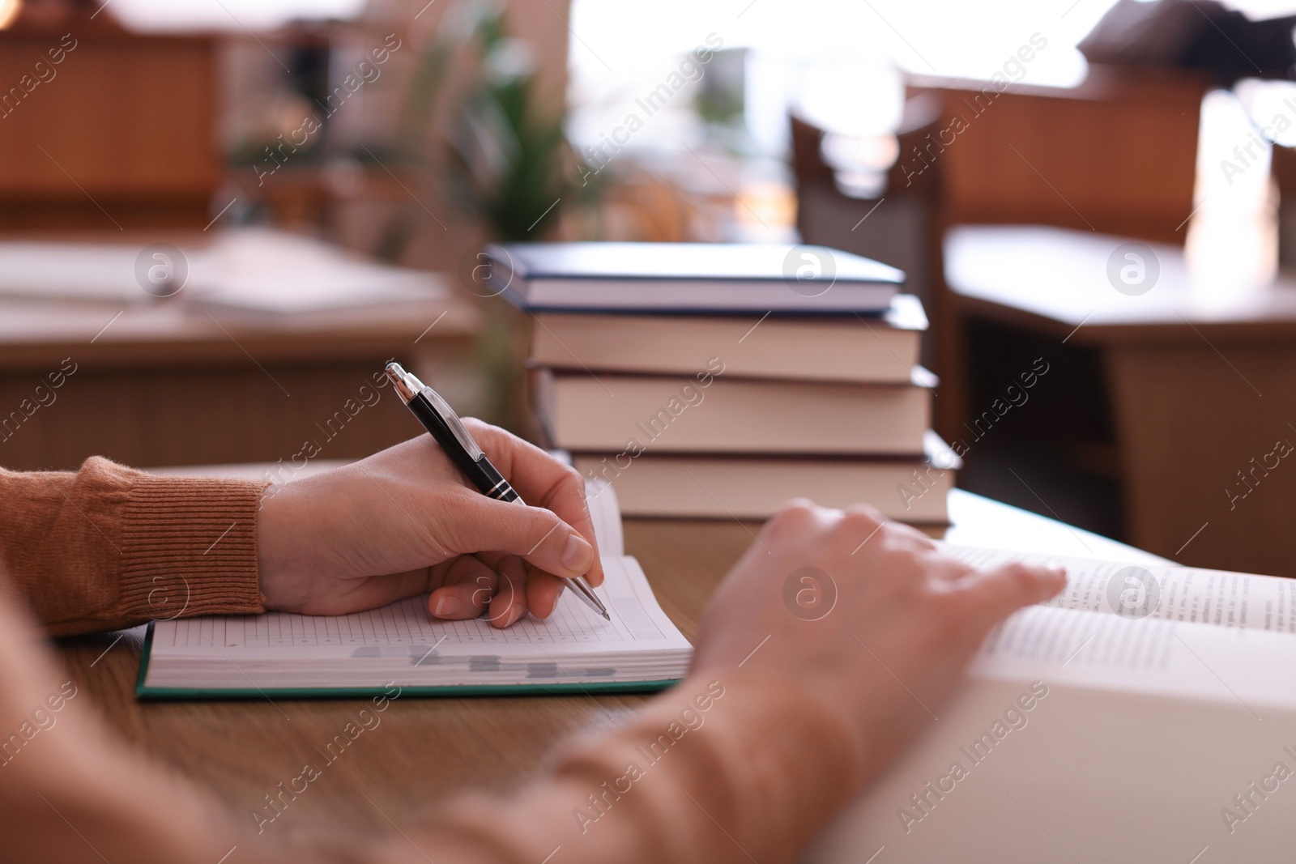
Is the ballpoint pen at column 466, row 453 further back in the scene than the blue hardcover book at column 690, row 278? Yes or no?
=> No.
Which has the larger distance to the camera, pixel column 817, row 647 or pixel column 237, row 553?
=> pixel column 237, row 553
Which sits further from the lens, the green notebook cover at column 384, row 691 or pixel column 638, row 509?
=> pixel column 638, row 509
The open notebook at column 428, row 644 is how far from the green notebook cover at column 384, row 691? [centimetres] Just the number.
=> 3.1
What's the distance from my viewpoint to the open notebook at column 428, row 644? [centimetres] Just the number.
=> 69.0
